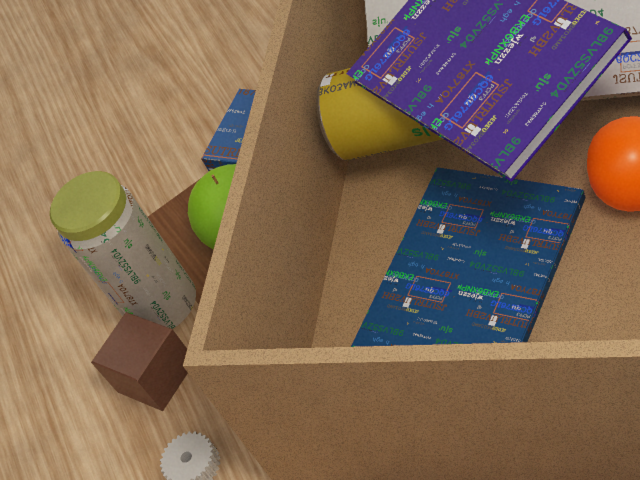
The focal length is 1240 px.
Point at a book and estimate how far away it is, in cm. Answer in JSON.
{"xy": [490, 71], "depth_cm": 90.1}
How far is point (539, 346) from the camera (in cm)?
73.1
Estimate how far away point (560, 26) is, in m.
0.89
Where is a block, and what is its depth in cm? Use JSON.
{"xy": [143, 361], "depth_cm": 97.9}
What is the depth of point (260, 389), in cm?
81.7
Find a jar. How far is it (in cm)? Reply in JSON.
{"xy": [122, 249], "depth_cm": 96.8}
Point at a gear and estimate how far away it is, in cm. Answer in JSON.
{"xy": [190, 458], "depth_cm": 96.6}
